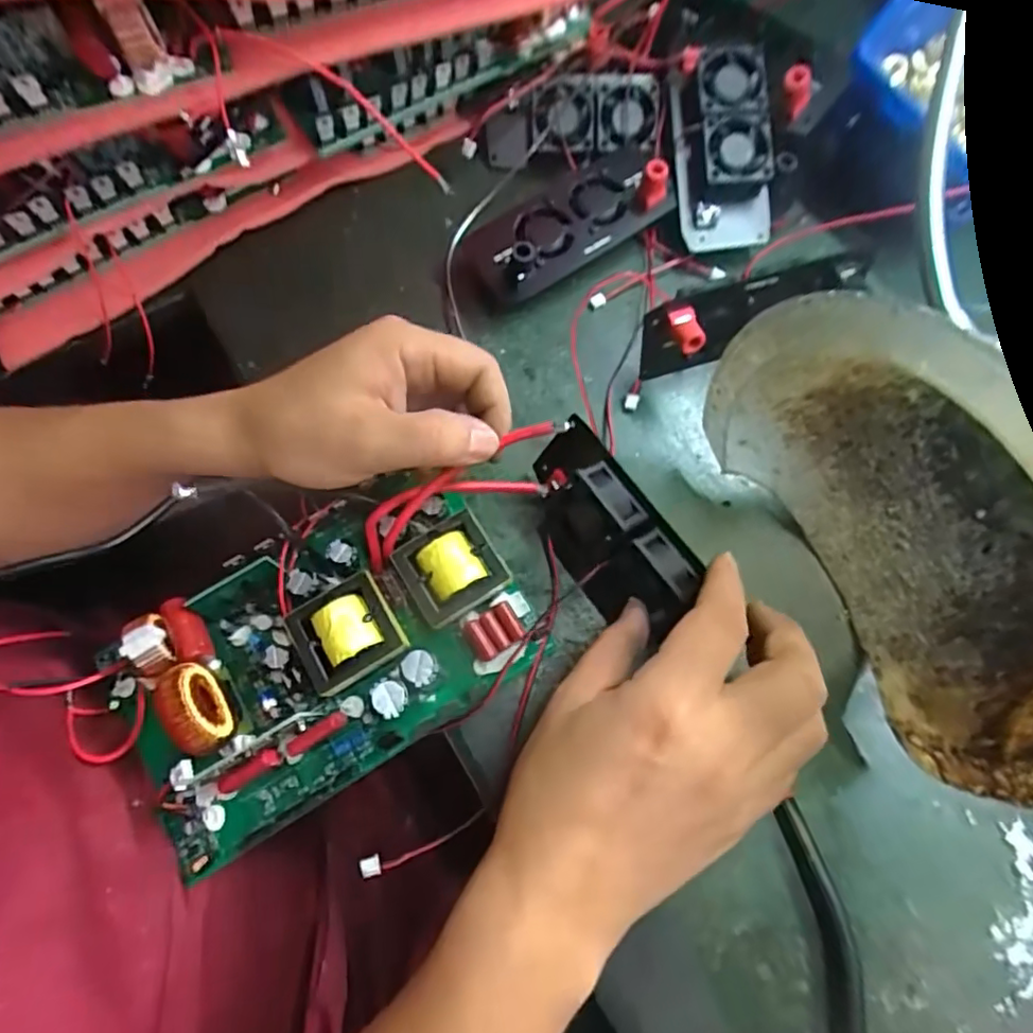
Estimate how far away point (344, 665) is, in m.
0.279
